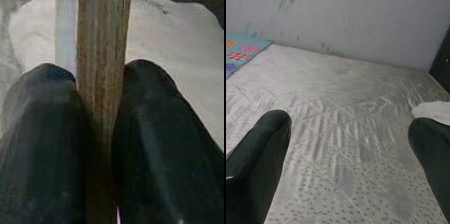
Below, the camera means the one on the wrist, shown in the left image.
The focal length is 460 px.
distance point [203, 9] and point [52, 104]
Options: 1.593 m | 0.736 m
0.736 m
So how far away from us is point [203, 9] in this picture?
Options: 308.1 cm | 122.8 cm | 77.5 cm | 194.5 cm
77.5 cm
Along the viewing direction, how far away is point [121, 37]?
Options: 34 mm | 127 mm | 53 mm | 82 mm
82 mm
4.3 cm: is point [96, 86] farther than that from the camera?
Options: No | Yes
Yes
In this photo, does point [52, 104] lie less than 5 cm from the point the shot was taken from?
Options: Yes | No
No
